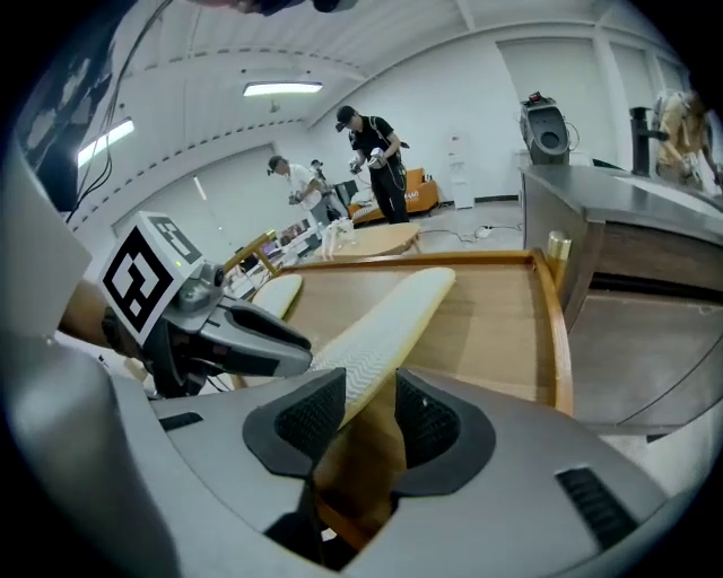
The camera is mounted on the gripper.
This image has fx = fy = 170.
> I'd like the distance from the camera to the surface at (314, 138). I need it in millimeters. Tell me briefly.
The distance from the camera to the surface at (314, 138) is 3249 mm.
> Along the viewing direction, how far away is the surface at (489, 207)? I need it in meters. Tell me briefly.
Seen from the camera, the surface at (489, 207) lies at a depth of 2.118 m.
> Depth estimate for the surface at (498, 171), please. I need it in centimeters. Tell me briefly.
From where the picture was taken, the surface at (498, 171) is about 192.3 cm away.
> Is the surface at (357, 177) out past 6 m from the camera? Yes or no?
No
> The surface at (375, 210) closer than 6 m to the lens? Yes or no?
Yes
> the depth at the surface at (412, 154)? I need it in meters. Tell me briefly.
In camera coordinates, the surface at (412, 154) has a depth of 2.530 m.
